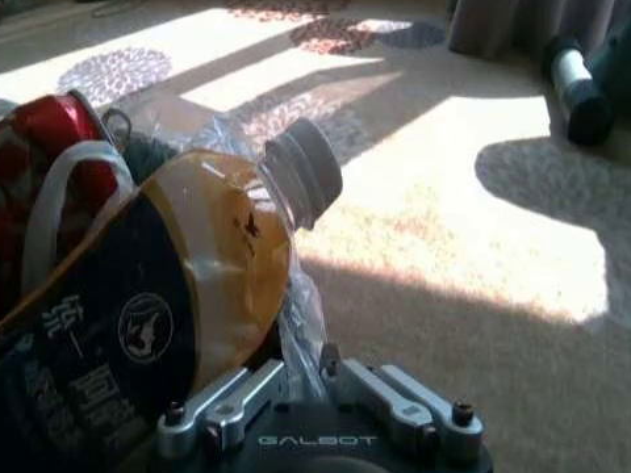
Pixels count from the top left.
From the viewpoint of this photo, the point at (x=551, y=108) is 1.092 meters away.
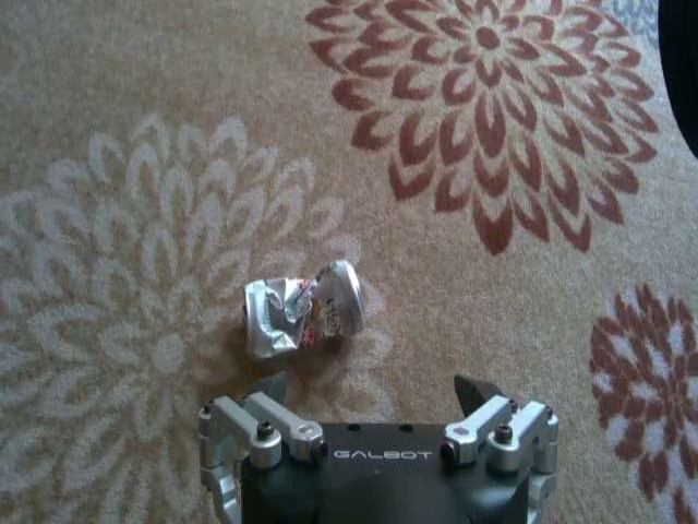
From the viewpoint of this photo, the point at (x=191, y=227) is 0.372 meters away.
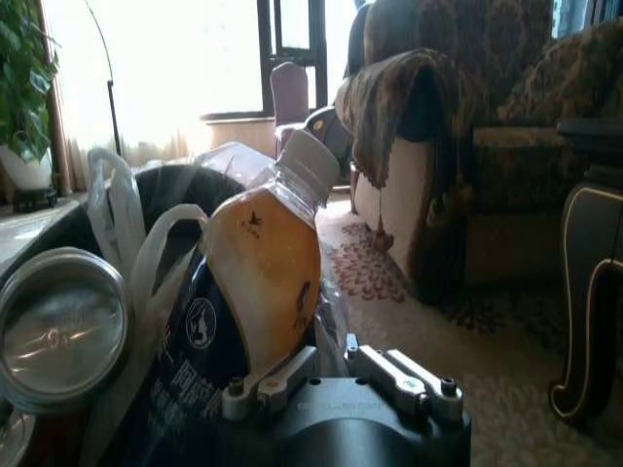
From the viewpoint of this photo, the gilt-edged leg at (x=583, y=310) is 0.651 meters away.
